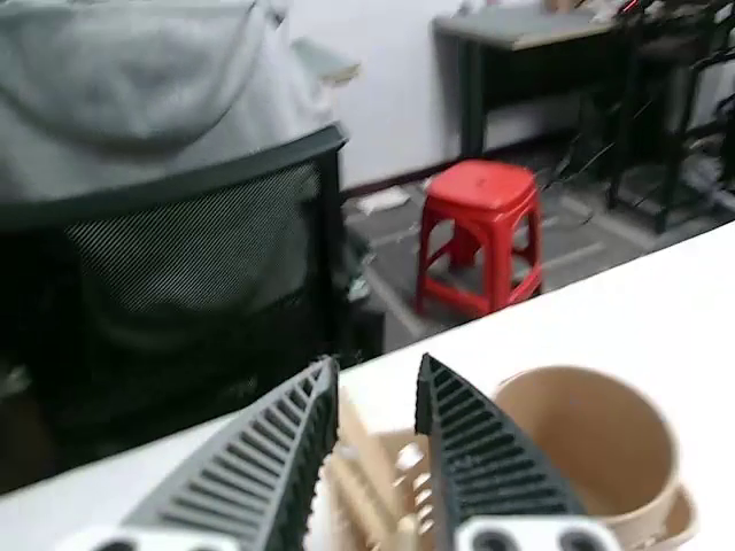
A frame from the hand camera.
[INFO] lens-to-spot at column 217, row 292 distance: 0.59 m
[INFO] viewer distance to the spot at column 355, row 125: 2.19 m
[INFO] the spot at column 495, row 125 z-depth: 2.29 m
